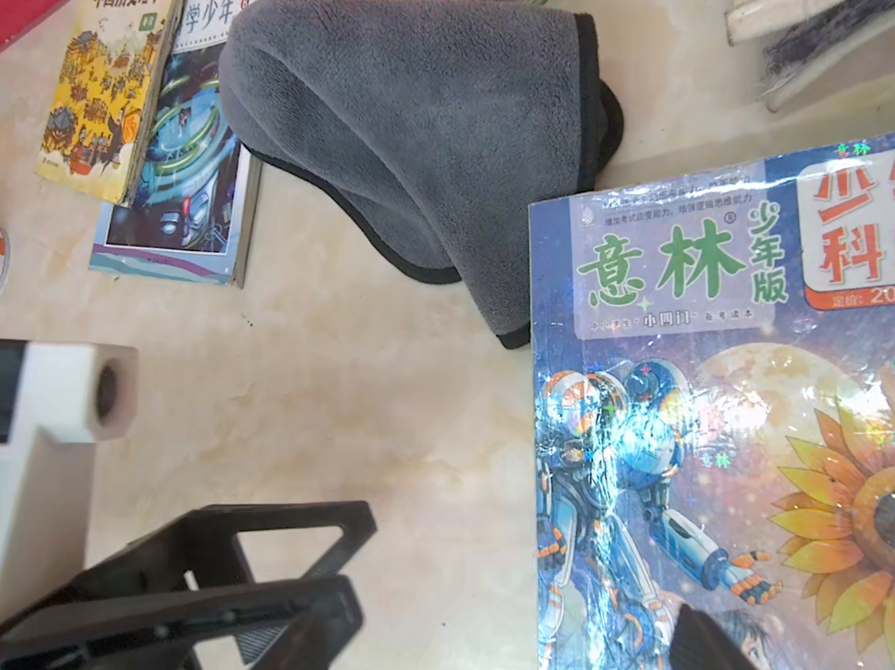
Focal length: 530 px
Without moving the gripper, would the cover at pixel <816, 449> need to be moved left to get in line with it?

Yep.

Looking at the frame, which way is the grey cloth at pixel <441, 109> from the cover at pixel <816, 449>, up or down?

Up.

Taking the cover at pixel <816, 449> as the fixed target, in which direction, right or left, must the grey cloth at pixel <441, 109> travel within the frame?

Right.

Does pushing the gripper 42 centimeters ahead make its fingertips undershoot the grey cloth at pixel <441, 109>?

Nope.

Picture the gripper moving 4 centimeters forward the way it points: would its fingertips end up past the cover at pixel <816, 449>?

Nope.

